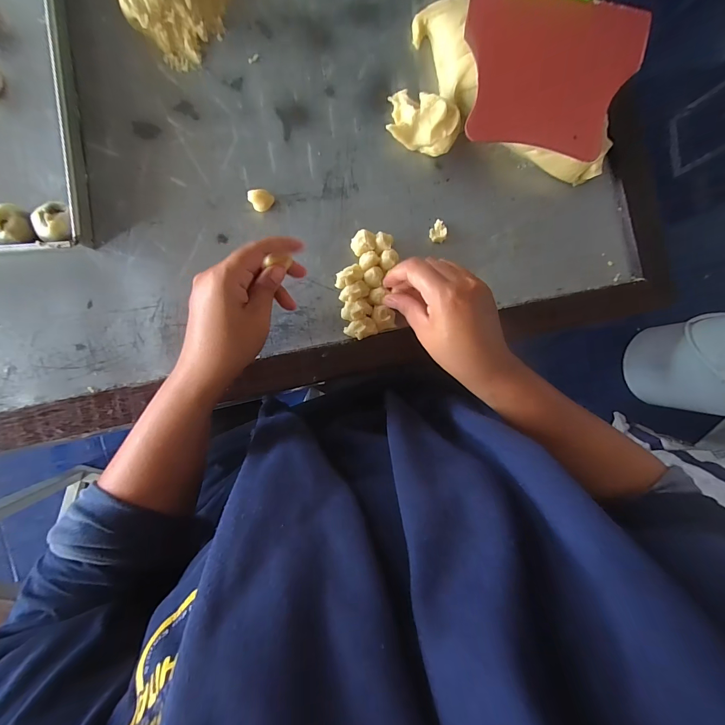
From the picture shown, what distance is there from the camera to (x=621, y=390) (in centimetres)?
120.2

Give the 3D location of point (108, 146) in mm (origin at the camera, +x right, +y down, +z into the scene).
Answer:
(-250, -213, 350)

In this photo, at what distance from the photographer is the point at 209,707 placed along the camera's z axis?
0.14 metres

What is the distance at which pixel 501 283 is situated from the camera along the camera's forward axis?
40.2cm

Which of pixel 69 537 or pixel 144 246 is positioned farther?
pixel 144 246

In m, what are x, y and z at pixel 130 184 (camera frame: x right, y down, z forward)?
(-0.228, -0.175, 0.351)

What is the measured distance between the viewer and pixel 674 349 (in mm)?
1037

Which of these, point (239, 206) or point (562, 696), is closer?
point (562, 696)

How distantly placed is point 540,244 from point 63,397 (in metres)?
0.52

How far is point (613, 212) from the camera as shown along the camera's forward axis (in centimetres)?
41.7

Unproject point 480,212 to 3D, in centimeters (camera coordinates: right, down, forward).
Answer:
(13.4, -17.0, 40.4)

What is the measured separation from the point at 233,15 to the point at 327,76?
0.11m

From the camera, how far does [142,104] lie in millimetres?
358

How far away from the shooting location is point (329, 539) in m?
0.20

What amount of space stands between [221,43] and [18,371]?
38.3 centimetres

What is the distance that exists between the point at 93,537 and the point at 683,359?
1.36 m

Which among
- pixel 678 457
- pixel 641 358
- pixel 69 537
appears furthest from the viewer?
pixel 641 358

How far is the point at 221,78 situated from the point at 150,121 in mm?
85

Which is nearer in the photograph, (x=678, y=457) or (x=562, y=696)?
(x=562, y=696)

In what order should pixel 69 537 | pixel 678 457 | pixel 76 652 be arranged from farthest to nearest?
pixel 678 457
pixel 69 537
pixel 76 652

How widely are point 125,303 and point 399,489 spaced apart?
317 mm

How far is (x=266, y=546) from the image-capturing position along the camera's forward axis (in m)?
0.20

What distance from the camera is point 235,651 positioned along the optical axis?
151mm
